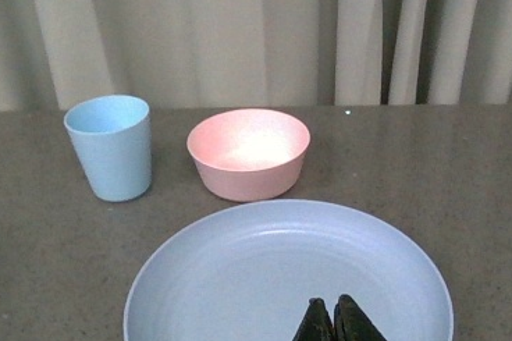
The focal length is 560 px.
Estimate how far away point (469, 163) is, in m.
0.575
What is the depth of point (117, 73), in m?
0.672
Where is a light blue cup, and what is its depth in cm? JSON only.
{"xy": [105, 149], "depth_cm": 48.3}
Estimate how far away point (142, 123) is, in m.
0.491
